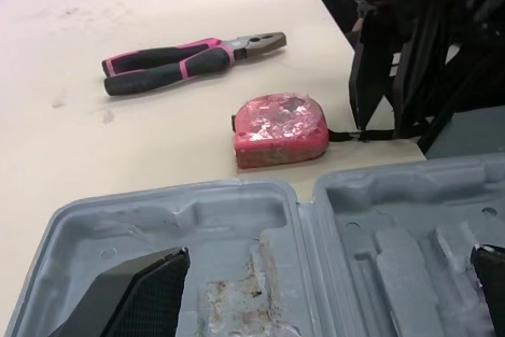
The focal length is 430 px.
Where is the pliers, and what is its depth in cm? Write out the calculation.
Location: (148, 69)
Edges: (108, 77), (281, 47)
Size in pixels = √((281 − 108)² + (77 − 47)²) = 176 px
Actual size ≈ 14.4 cm
Distance from the camera = focal length × actual size / size in pixels = 430 × 14.4 / 176 = 35.2 cm
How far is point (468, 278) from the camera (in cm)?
18.4
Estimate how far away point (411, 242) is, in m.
0.195
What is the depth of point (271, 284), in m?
0.187
